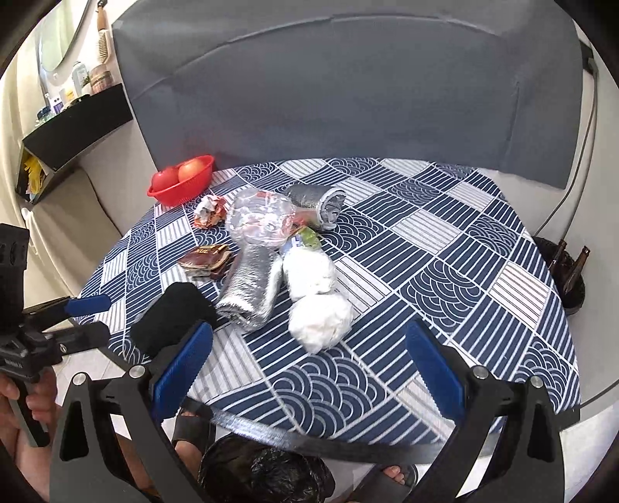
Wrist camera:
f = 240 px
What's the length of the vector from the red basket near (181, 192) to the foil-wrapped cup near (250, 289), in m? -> 0.372 m
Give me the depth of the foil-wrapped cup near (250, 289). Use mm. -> 199 mm
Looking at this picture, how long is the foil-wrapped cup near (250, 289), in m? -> 0.079 m
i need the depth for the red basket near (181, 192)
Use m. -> 0.448 m
